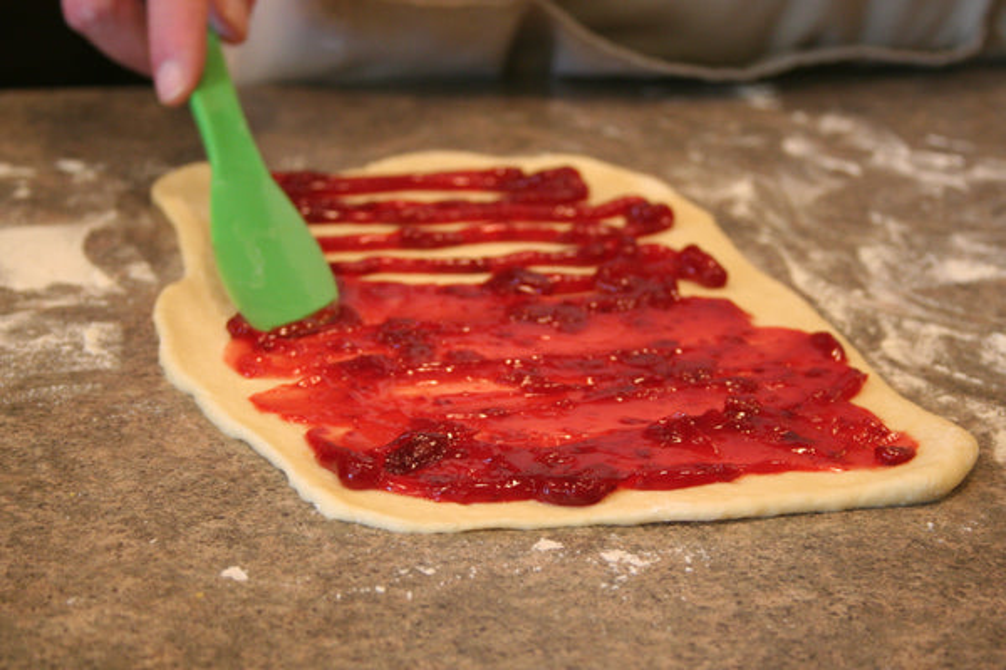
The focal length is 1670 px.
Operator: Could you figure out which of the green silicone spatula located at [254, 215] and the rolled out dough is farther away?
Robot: The green silicone spatula
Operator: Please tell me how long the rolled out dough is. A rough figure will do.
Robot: 13 inches
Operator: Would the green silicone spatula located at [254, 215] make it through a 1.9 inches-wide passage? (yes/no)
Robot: Yes
